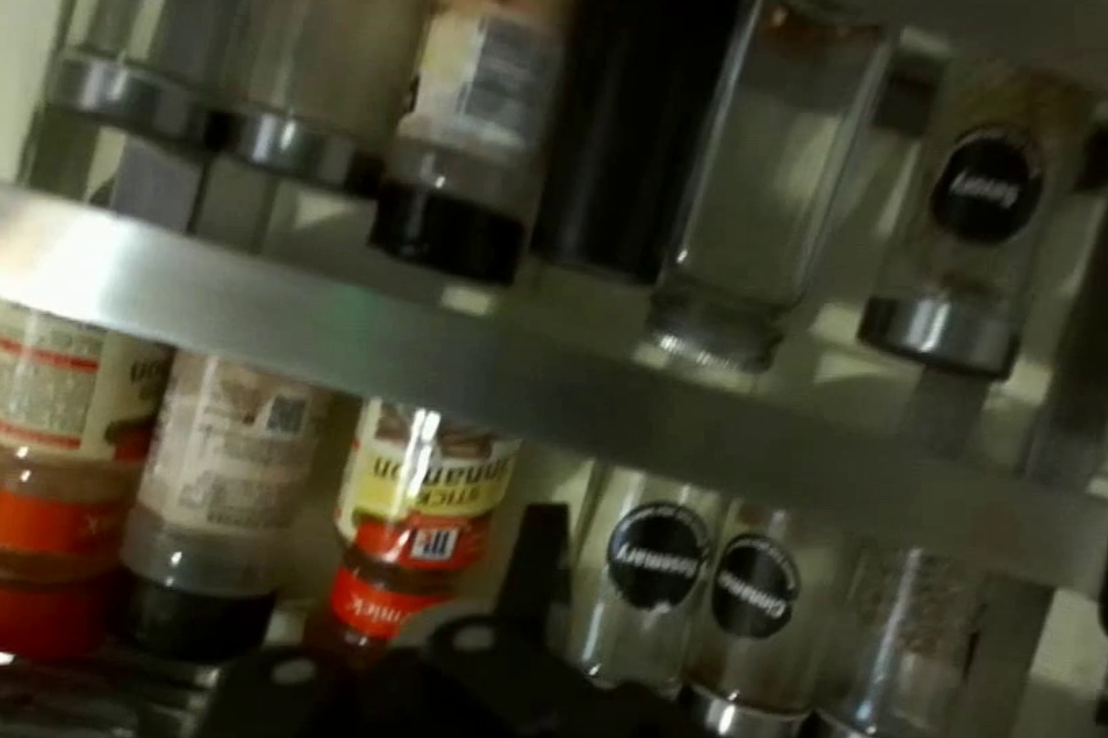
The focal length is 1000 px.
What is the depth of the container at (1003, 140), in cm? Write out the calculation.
Actual size ≈ 8.0 cm
Edge pixels: (930, 364), (1030, 70)
Size in pixels = √((1030 - 930)² + (364 - 70)²) = 311 px
Distance = focal length · actual size / size in pixels = 1000 · 8.0 / 311 = 25.7 cm
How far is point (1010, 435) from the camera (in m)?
0.35
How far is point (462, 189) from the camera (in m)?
0.28
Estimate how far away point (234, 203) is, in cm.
30.1
